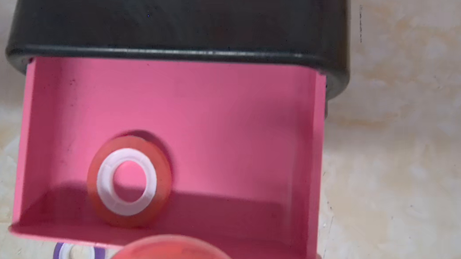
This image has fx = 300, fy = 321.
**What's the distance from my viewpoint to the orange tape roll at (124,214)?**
19.3cm

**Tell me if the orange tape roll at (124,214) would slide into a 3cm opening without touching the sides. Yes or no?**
no

